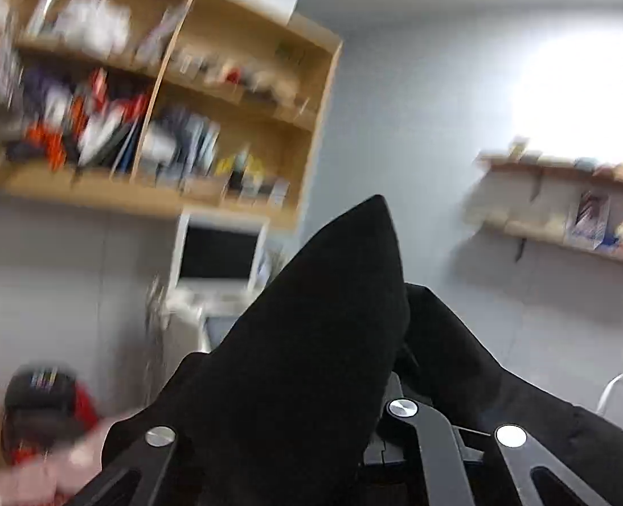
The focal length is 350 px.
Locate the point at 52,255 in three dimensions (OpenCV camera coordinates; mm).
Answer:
(-1046, 16, 1122)

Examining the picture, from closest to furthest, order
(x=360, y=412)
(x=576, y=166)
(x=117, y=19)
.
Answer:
1. (x=360, y=412)
2. (x=117, y=19)
3. (x=576, y=166)

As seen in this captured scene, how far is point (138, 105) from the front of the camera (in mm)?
939

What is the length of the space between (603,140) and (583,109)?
177 mm

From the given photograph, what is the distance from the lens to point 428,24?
5.829 feet

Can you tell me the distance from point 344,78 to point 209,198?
1.739m

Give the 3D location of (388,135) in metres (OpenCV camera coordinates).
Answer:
(0.478, -0.747, 2.087)

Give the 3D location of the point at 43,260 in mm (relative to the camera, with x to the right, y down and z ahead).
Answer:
(-1082, 36, 1100)

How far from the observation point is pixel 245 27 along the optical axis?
115.1cm

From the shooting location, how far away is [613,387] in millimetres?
990

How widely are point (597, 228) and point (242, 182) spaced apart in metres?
1.483

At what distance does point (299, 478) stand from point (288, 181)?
4.774 ft

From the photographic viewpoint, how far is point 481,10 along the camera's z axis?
1.476m

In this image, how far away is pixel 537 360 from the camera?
132.2cm

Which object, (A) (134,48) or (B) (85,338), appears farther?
(B) (85,338)

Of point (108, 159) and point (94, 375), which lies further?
point (94, 375)

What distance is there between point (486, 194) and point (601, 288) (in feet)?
2.447

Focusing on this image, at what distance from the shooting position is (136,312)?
4.529 feet

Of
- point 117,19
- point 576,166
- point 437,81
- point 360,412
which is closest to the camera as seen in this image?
point 360,412

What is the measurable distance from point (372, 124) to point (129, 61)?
5.459 ft

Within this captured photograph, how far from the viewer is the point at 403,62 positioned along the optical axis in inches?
77.04

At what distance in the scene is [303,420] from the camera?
2.89 inches

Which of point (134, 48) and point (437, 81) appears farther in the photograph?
point (437, 81)
